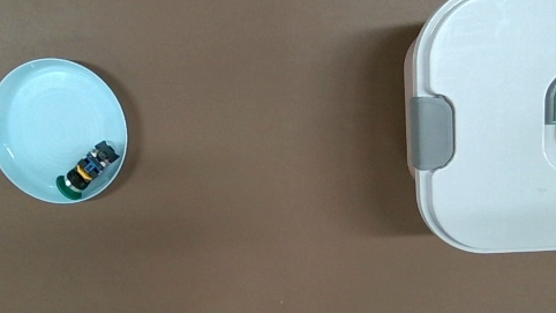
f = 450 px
**teleop here, will the light blue plate fit between the pads at 0.09 m open?**
No

